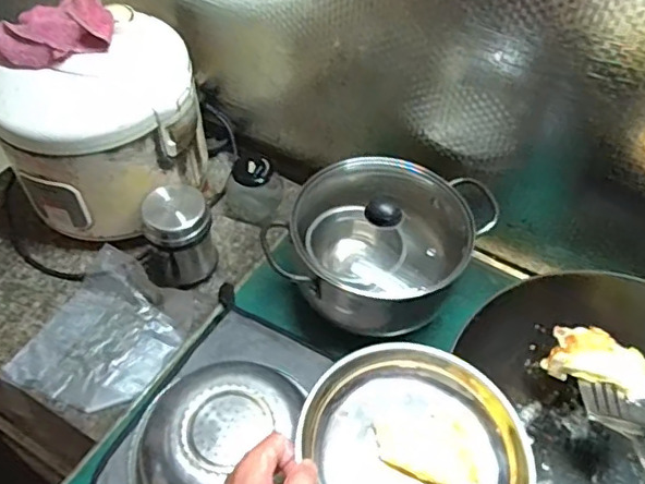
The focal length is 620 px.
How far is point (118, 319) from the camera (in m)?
0.784
